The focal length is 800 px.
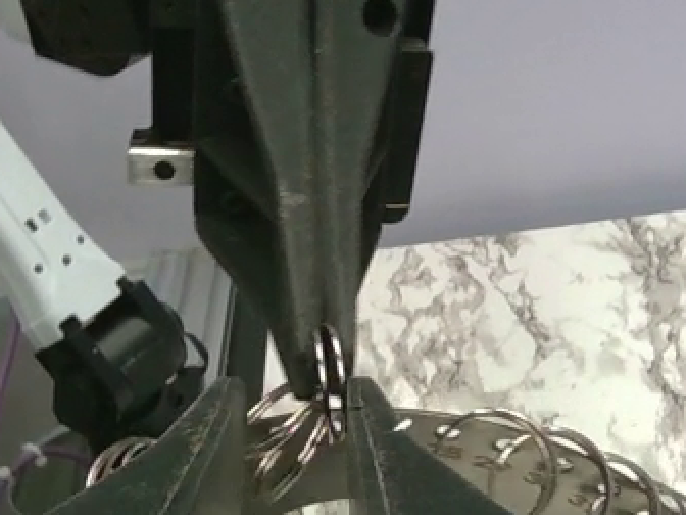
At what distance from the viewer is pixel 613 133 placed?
2.522 feet

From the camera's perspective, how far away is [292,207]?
0.539 feet

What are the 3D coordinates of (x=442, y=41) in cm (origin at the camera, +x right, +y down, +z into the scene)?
(8.7, -18.9, 71.3)

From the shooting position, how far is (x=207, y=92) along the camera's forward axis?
19.9cm

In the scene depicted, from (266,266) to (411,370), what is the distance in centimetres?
46.4

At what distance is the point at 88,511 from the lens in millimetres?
91

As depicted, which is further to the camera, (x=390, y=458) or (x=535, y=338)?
(x=535, y=338)

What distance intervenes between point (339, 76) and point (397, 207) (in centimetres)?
6.6

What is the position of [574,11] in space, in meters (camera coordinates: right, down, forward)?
(0.200, -0.212, 0.704)

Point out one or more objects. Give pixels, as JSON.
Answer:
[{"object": "keyring", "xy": [566, 458]}]

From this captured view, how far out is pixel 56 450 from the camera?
2.015ft

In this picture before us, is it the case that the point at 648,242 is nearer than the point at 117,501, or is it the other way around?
the point at 117,501

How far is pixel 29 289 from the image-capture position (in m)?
0.482

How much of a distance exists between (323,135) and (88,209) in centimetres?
68.1

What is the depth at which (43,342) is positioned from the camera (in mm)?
495

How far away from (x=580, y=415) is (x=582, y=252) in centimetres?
20.6

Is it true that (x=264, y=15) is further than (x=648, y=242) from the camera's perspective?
No

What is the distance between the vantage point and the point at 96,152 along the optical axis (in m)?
0.767
